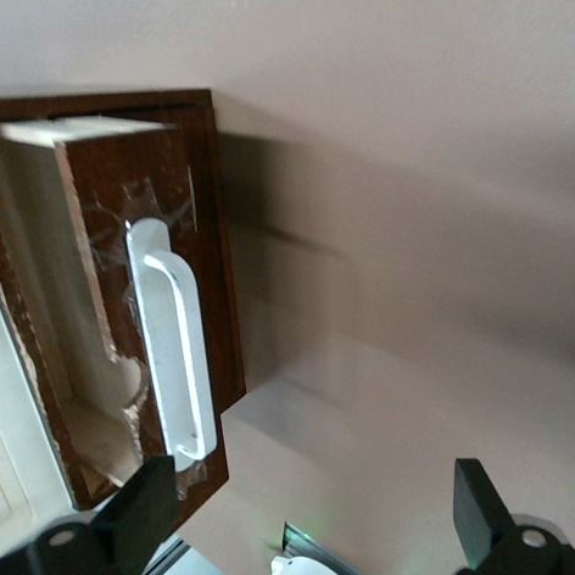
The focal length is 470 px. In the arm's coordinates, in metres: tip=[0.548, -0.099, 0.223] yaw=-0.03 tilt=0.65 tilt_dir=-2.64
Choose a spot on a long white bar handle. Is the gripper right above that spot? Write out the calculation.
Long white bar handle: at (172, 350)
Where the gripper would land: (502, 239)
Offset right in the picture: about -0.184 m
Offset up in the picture: about -0.075 m
Picture right, in the arm's axes = (cos(yaw), sin(yaw)) = (cos(-0.03), sin(-0.03)) = (1.000, -0.030)
Picture up, in the arm's axes = (-sin(yaw), cos(yaw)) = (0.030, 1.000)
Move = offset right * picture right + offset up * picture up = -0.184 * (1.000, -0.030) + (-0.075) * (0.030, 1.000) = (-0.186, -0.069) m
Target = tip + move = (0.548, -0.099) + (-0.186, -0.069) = (0.362, -0.168) m
Distance to move = sqrt((-0.186)^2 + (-0.069)^2) = 0.198 m
Lined up (within 0.02 m)? 0.198 >= 0.02, so no
